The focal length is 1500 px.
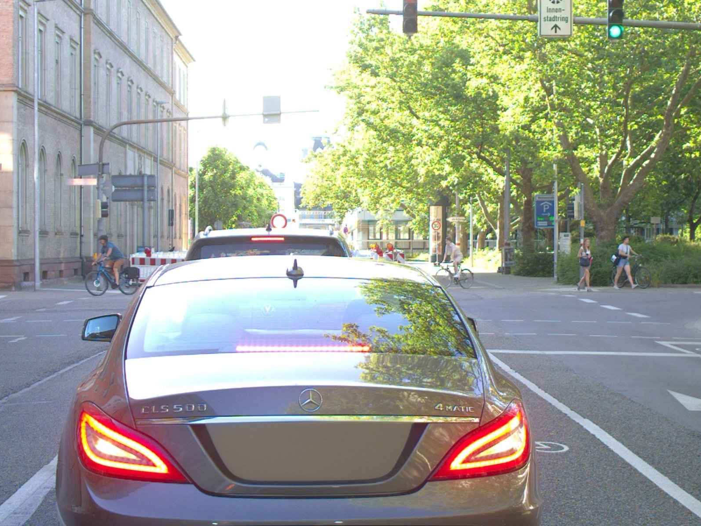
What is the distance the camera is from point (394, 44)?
2758 inches

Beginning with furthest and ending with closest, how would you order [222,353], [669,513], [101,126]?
[101,126] → [669,513] → [222,353]

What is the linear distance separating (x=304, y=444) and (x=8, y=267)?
1585 inches

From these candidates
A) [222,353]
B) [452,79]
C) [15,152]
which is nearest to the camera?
[222,353]

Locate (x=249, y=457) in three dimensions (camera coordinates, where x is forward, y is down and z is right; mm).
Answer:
(5140, 662, -344)

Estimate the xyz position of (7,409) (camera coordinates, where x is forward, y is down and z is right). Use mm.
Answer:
(13863, 1344, -3172)

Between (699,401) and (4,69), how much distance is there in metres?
33.1

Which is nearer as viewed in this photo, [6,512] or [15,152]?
[6,512]

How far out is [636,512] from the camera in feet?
28.0

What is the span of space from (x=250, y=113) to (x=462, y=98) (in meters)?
20.4

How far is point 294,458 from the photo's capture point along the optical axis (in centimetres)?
513

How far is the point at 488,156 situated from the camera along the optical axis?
2856 inches

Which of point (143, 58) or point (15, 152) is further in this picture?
point (143, 58)

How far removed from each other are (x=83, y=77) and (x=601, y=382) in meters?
40.1

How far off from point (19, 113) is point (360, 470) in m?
40.5

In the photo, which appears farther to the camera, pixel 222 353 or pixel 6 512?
pixel 6 512

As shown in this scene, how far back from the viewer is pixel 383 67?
231 feet

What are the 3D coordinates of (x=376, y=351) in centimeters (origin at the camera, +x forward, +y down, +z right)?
(553, 32, 10)

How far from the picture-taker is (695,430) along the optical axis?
12.3 metres

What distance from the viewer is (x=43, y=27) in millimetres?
46810

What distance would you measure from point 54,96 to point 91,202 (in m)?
7.24

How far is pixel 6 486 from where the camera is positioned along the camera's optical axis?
31.2 ft

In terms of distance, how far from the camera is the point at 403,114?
72.6 metres
